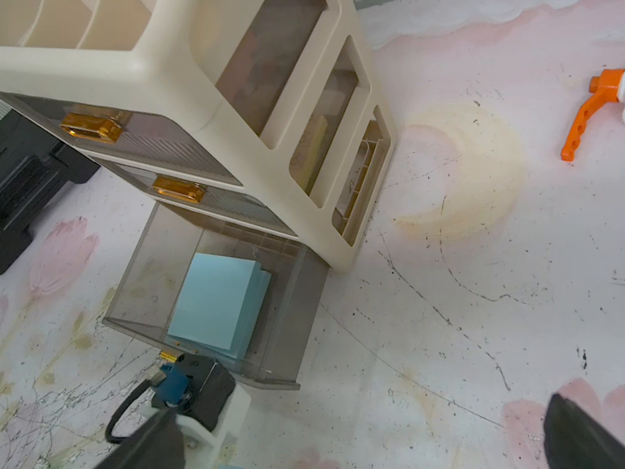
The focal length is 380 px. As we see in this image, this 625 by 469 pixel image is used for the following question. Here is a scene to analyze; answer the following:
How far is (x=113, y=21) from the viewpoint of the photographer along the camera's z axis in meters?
0.222

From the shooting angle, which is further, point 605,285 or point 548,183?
point 548,183

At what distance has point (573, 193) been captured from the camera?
0.304 m

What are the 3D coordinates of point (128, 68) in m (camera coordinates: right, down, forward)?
(-0.073, -0.063, 0.161)

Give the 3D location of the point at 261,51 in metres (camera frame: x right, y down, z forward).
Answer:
(-0.029, -0.102, 0.226)

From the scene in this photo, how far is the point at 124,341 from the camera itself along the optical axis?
45.4 cm

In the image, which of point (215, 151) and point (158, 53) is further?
point (215, 151)

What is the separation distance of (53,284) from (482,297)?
52.8 centimetres

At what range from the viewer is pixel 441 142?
0.379 metres

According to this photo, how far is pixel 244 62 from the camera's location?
219mm

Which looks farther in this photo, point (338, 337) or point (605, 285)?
point (338, 337)

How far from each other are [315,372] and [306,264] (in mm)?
93

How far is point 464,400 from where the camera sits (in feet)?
0.939

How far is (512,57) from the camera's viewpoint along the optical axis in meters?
0.381

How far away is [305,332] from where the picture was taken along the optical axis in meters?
0.349

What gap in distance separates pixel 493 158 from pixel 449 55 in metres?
0.145

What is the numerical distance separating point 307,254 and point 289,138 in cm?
10.6
